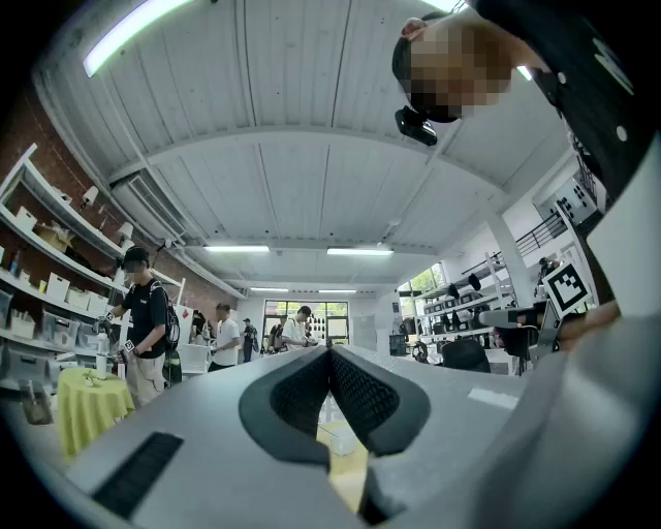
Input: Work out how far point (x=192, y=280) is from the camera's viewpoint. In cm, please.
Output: 333.3 centimeters
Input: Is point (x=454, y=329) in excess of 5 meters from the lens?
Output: no
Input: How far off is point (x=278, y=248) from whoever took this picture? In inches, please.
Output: 113.3 inches
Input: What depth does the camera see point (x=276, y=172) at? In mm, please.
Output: 1659 millimeters
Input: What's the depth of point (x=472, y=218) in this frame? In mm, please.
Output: 2263 millimeters
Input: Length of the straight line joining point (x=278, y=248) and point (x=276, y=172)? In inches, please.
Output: 59.0 inches
